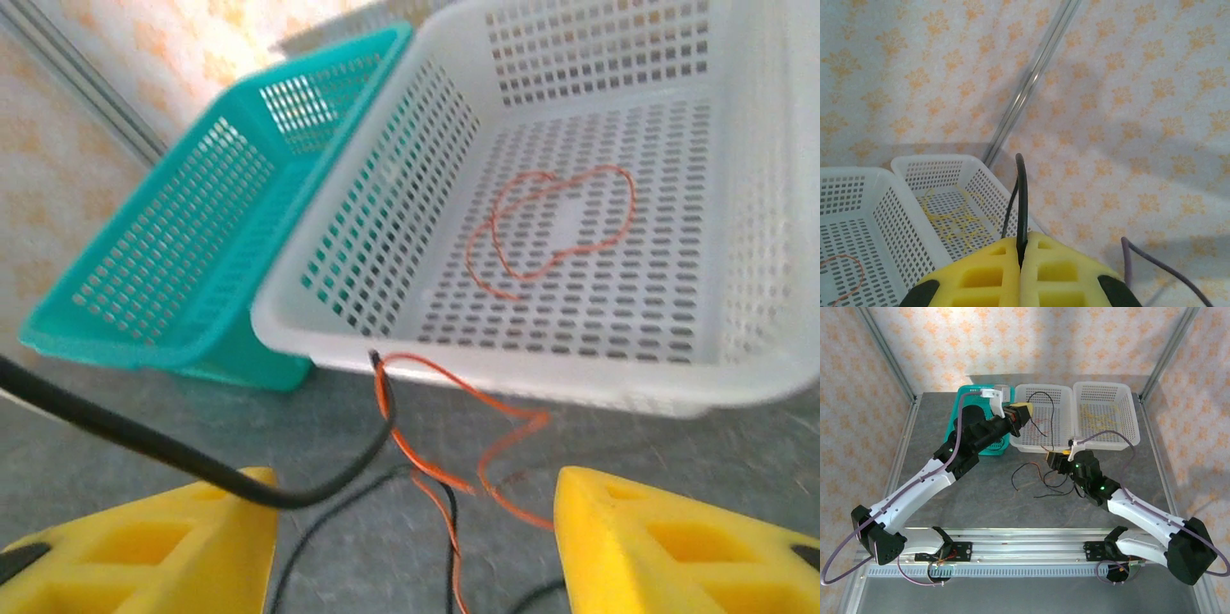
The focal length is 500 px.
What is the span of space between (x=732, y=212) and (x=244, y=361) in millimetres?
305

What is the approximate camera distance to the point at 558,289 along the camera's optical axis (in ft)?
1.064

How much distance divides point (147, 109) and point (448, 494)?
0.734 metres

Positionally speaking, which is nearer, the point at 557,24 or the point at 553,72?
the point at 557,24

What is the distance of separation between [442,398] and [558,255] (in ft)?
0.411

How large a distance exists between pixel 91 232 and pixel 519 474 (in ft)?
2.360

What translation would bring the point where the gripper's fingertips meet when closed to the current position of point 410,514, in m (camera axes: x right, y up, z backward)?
(-0.003, -0.086, -0.190)

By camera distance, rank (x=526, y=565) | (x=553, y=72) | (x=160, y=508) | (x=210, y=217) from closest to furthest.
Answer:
(x=160, y=508), (x=526, y=565), (x=553, y=72), (x=210, y=217)

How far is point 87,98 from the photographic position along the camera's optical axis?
70.1cm

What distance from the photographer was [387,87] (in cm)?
37.8

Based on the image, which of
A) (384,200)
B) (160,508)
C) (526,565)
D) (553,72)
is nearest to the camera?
(160,508)

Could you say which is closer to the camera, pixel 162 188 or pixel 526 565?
pixel 526 565

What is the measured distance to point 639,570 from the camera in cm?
6.0

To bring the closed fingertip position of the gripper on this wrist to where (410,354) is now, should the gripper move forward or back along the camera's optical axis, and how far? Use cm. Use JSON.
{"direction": "forward", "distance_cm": 11.9}

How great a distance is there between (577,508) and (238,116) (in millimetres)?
575

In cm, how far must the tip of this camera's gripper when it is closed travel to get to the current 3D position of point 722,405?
11.4

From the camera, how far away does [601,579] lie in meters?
0.072

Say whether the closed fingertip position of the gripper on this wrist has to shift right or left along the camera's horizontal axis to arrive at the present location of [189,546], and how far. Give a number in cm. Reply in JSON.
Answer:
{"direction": "left", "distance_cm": 2.9}

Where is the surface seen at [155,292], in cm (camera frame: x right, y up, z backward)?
(-24.9, 1.0, -47.7)

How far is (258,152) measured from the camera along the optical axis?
1.879 ft

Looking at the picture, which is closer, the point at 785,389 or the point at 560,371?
the point at 785,389

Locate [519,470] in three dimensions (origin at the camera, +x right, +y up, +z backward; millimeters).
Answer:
(57, -92, -273)

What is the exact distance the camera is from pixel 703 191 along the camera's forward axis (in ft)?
1.066

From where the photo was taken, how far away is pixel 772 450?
229 mm

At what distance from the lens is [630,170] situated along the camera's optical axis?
14.19 inches

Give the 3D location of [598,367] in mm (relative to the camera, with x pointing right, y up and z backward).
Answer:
(65, -23, -175)

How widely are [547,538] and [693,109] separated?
32.4 centimetres
